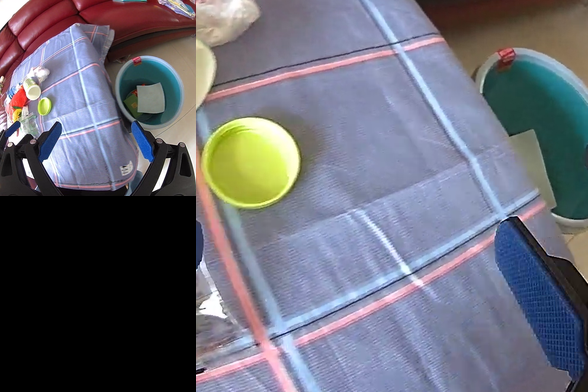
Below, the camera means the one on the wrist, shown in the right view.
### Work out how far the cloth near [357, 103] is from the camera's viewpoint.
About 0.243 m

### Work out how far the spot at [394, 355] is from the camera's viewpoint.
About 0.195 m

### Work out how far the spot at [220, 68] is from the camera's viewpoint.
About 0.218 m

